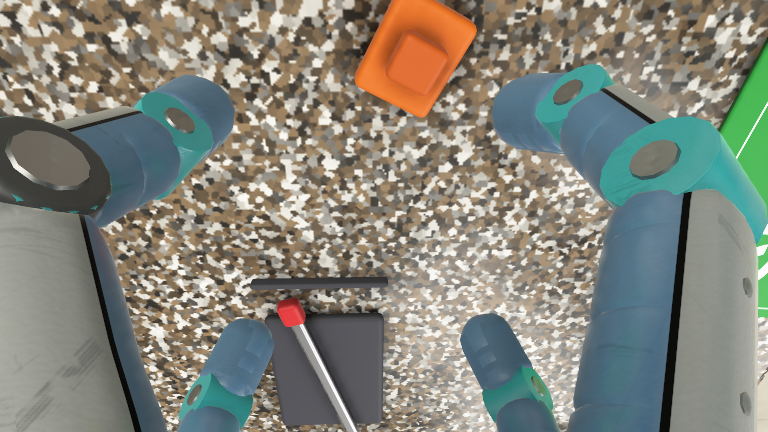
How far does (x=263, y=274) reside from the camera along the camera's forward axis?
0.312m

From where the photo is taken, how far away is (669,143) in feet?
0.201

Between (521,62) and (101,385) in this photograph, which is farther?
(521,62)

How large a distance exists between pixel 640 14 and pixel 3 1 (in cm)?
28.9

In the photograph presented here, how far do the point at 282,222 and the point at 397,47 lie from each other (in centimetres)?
12.7

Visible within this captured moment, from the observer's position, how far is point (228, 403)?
0.418 feet

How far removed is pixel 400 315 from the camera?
0.337m

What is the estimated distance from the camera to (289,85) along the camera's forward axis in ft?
0.802

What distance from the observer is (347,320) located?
1.076 feet

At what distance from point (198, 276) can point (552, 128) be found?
0.274m

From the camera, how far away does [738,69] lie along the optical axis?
0.248 meters

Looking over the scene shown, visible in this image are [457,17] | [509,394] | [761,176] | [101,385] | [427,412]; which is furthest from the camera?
[427,412]

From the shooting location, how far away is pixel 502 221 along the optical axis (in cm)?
29.6

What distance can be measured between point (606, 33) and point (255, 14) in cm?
16.5

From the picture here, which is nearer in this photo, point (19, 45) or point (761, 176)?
point (19, 45)

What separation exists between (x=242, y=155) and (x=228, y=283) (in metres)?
0.094

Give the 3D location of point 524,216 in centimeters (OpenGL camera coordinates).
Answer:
(8.4, 0.0, -29.4)

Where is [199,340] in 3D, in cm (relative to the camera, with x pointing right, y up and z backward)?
(-12.9, -8.7, -34.4)

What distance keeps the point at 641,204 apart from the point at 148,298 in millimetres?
325

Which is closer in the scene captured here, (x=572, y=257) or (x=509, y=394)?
(x=509, y=394)

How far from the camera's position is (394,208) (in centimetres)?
28.8

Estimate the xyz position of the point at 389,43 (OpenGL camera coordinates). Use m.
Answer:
(0.002, 0.077, -0.221)

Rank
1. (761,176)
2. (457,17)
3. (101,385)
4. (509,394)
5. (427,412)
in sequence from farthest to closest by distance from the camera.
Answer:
(427,412)
(761,176)
(457,17)
(509,394)
(101,385)
